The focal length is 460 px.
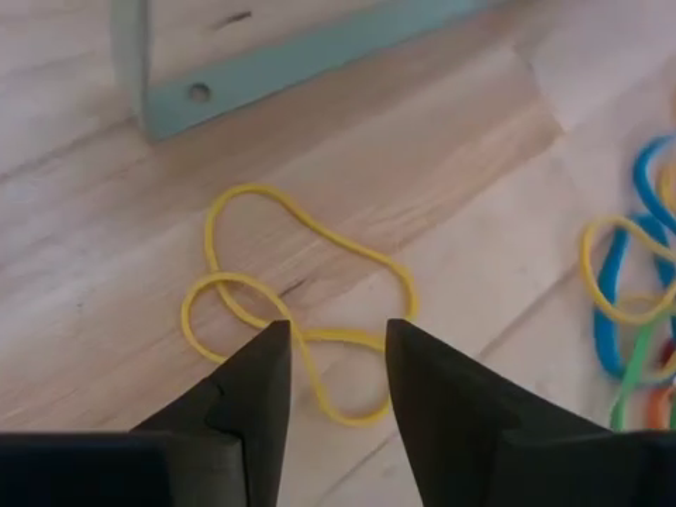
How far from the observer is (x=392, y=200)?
15.7 centimetres

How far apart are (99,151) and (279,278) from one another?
6.2cm

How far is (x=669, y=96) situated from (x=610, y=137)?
53 mm

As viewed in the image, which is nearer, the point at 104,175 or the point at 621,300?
the point at 104,175

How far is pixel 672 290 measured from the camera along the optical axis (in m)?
0.200

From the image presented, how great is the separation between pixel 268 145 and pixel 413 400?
9.0cm

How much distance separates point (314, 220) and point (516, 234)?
0.264ft

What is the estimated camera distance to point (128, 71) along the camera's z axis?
0.129 meters

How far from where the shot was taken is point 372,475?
0.135 meters

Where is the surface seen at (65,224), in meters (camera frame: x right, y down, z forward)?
(-0.072, -0.008, 0.114)

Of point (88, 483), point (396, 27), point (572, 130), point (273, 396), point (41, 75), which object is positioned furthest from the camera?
point (572, 130)

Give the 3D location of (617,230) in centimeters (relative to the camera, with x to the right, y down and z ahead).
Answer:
(11.6, -1.0, 19.8)

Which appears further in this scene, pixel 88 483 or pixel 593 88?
pixel 593 88

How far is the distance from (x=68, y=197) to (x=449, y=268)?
12.1cm

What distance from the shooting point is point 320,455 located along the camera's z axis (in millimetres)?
130

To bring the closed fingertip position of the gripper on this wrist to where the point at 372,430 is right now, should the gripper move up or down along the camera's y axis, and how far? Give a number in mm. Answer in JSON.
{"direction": "down", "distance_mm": 33}

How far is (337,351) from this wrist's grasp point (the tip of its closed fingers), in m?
0.030

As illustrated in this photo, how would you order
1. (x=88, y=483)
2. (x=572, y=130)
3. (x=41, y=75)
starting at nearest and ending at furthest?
(x=88, y=483) → (x=41, y=75) → (x=572, y=130)

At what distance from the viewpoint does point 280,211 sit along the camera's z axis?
14.0 cm

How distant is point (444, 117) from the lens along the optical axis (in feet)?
0.569

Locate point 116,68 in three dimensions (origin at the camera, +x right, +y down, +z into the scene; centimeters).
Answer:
(-6.5, -5.4, 12.8)

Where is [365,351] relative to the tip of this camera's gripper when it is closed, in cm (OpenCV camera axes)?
(0.7, 1.0, 3.2)

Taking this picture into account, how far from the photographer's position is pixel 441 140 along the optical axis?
17.1cm

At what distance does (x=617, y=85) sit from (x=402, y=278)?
0.152 meters

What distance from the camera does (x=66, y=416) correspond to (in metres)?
0.106

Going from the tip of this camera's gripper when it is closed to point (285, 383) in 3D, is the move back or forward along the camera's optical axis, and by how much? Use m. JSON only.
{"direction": "back", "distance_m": 0.022}

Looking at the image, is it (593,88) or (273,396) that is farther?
(593,88)
